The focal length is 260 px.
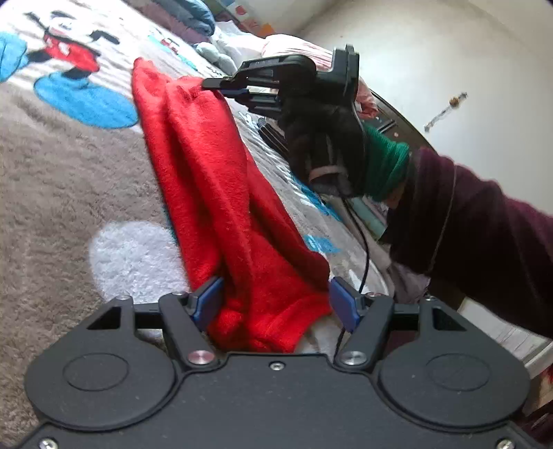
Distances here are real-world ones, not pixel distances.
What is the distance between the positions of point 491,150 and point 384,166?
4.431ft

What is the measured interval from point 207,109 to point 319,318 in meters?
0.239

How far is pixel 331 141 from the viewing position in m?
0.250

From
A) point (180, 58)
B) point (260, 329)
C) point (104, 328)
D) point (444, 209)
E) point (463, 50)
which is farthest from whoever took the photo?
point (463, 50)

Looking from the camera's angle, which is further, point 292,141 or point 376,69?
point 376,69

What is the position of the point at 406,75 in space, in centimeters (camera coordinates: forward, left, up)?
(128.1, -80.7, 92.6)

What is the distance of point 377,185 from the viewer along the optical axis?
0.837 feet

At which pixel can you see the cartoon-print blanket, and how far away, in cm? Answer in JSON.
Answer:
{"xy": [68, 179], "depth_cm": 10.6}

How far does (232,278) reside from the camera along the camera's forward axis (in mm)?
161

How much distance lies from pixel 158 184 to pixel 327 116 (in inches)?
6.84

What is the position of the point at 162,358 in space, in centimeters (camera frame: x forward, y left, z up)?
(5.6, 3.0, -3.5)

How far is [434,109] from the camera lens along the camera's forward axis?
1.192 meters

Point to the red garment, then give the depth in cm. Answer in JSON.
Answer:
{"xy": [221, 193], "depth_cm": 17.4}

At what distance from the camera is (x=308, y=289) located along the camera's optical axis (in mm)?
249

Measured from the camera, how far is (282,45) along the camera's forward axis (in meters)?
1.001

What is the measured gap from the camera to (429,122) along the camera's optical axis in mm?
1207

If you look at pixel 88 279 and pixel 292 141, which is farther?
pixel 292 141

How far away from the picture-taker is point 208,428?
3.8 cm

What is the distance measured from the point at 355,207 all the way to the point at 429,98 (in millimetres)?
1127
